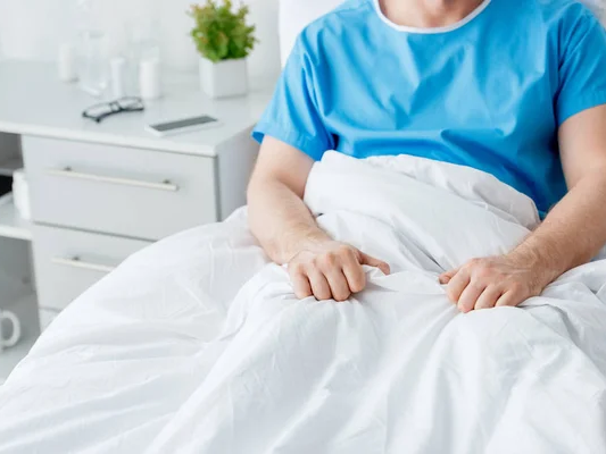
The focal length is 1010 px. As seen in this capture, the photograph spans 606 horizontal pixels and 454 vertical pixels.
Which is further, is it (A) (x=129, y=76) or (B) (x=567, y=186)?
(A) (x=129, y=76)

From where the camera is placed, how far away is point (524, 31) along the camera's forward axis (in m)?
1.70

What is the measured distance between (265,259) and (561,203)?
1.56ft

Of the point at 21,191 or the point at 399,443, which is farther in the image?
the point at 21,191

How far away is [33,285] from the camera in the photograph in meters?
2.73

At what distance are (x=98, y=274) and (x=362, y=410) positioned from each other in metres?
1.17

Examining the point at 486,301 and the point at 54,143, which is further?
the point at 54,143

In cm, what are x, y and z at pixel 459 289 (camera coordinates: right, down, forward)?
(21, 8, 133)

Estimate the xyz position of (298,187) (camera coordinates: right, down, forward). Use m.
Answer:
(-0.01, -0.07, 1.79)

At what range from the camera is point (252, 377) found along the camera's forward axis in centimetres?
113

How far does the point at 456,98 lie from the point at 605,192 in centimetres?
29

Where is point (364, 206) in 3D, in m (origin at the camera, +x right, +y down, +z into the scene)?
(0.10, -0.03, 1.57)

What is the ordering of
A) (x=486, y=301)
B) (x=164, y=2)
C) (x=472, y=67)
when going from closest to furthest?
1. (x=486, y=301)
2. (x=472, y=67)
3. (x=164, y=2)

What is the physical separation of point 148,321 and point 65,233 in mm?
818

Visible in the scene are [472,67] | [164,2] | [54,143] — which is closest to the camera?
[472,67]

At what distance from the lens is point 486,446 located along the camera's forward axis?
105 cm

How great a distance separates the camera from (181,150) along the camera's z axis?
1.98 m

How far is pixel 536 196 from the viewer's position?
1.74 m

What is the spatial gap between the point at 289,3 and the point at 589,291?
984 millimetres

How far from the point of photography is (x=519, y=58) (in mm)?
1692

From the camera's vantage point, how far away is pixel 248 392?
1.11 meters

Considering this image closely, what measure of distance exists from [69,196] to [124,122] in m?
0.19

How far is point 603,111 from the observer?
1654 mm
